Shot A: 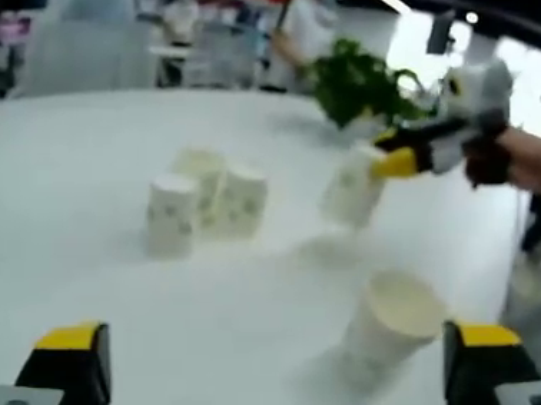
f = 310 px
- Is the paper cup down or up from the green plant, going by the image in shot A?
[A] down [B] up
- A
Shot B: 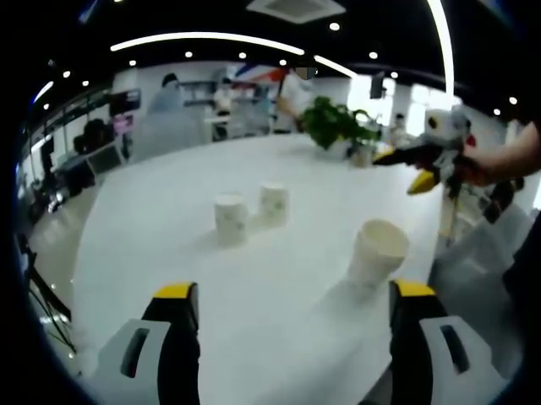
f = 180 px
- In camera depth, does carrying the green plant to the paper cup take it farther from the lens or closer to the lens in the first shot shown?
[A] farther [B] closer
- B
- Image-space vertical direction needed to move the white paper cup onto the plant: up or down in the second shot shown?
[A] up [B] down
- A
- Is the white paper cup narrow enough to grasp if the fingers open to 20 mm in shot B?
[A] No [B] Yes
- A
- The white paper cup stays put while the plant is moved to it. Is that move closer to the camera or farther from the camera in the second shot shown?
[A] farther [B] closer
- B
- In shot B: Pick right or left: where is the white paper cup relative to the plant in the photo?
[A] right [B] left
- B
